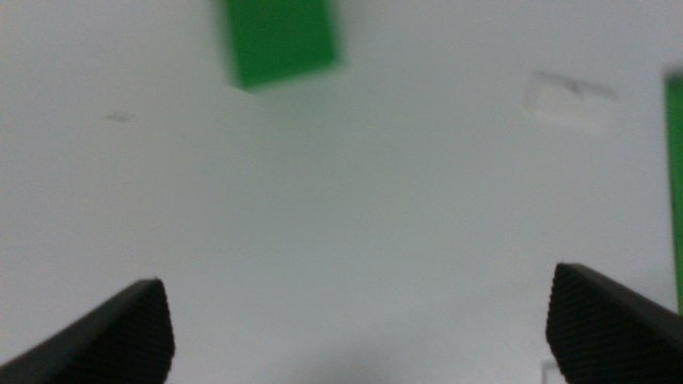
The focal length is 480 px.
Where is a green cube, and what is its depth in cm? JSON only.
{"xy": [280, 41], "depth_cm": 21.5}
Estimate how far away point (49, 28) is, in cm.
25.8
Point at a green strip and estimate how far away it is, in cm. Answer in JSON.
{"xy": [676, 181], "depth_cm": 28.8}
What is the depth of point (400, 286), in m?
0.287
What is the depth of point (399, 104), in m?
0.271
